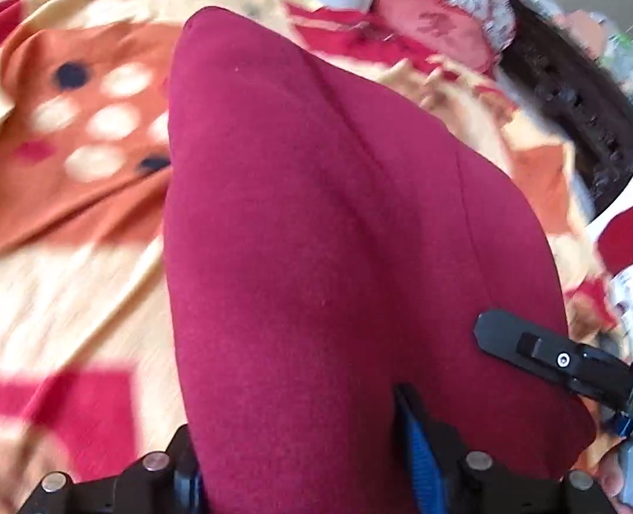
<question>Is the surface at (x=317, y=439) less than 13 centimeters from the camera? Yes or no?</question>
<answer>Yes</answer>
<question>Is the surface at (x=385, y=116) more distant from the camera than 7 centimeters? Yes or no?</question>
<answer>Yes</answer>
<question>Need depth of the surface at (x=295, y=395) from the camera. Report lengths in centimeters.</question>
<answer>Around 7.4 centimeters</answer>
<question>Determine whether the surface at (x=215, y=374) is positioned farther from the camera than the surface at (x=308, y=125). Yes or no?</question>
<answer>No</answer>
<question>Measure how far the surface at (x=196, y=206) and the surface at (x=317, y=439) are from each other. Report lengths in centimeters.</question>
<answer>Around 6.7 centimeters</answer>
